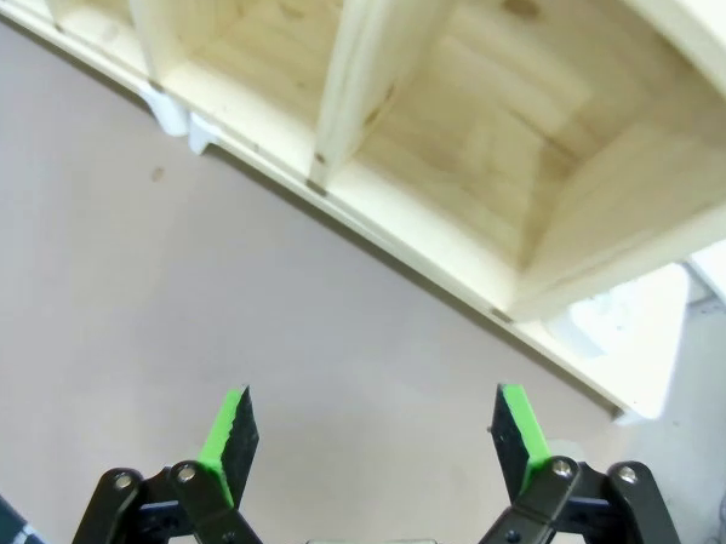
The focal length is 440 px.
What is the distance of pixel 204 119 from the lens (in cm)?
35.7

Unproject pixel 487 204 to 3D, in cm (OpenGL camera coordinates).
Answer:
(11.0, 6.0, -37.7)

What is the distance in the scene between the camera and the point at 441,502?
1.185ft

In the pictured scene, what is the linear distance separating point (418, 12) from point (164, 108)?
260 millimetres

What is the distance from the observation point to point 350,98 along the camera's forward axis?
251 millimetres

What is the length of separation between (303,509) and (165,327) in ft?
0.65

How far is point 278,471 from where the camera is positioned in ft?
1.13

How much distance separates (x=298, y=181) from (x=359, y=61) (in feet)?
0.51

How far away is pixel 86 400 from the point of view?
32.4 centimetres

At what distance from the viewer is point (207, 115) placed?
1.151ft

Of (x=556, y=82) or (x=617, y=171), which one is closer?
(x=617, y=171)

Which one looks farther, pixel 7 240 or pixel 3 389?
pixel 7 240

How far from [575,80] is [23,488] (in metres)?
0.62

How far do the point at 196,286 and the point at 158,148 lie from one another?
0.15 meters

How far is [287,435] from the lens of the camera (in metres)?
0.35

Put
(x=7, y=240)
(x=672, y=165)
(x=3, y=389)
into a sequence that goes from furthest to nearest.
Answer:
(x=7, y=240) → (x=3, y=389) → (x=672, y=165)

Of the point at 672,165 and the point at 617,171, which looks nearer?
the point at 672,165

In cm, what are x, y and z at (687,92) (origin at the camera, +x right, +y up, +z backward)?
(23.0, 12.8, -23.3)

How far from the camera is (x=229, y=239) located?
0.39 m

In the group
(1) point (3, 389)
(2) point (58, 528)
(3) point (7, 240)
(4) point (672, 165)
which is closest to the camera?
(4) point (672, 165)

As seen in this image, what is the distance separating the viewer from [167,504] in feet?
0.28

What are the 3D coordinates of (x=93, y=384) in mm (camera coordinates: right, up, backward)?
(-237, -99, -330)

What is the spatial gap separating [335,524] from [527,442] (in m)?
0.30
